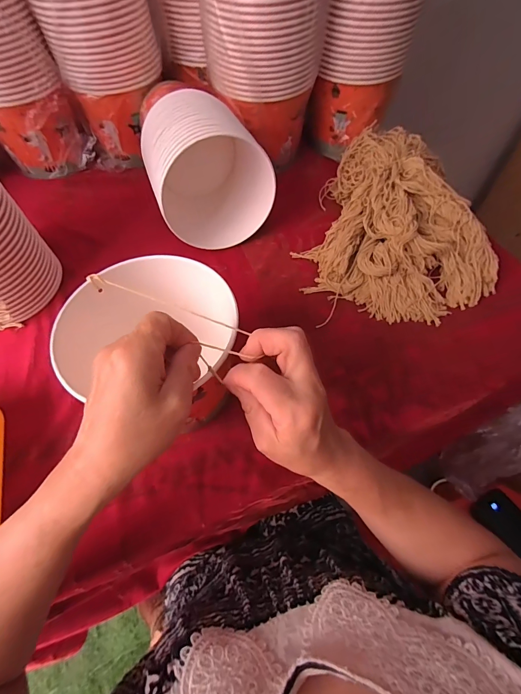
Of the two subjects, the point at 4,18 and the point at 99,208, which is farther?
the point at 99,208

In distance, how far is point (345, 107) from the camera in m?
0.574

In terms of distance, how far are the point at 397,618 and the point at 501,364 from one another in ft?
1.106

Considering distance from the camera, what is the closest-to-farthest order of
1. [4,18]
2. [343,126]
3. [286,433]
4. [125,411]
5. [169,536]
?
1. [125,411]
2. [286,433]
3. [169,536]
4. [4,18]
5. [343,126]

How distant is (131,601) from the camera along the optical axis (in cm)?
49.3

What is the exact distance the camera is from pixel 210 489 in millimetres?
340

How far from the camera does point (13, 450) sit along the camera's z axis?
1.210 feet

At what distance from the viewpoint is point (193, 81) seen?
600 mm

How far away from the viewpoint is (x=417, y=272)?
1.510 ft

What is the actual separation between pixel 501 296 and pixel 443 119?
1580 millimetres

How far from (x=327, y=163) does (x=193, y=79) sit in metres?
0.289

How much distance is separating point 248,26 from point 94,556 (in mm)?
652

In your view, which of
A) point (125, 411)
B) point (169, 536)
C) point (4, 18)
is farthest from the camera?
point (4, 18)

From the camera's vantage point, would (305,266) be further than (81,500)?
Yes

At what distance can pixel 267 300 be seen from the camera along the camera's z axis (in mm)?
472

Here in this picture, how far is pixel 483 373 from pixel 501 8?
5.376ft

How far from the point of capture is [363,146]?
0.538m

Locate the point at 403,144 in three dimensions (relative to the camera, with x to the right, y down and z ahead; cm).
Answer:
(23.9, -33.8, 54.9)

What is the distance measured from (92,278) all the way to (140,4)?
0.475 meters

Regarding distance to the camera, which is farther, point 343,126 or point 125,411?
point 343,126

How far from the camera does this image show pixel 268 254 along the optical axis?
1.705ft

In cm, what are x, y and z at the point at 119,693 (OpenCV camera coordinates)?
(-10.7, 26.3, 24.3)

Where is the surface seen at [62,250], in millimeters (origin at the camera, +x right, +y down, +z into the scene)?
(-310, -151, 505)
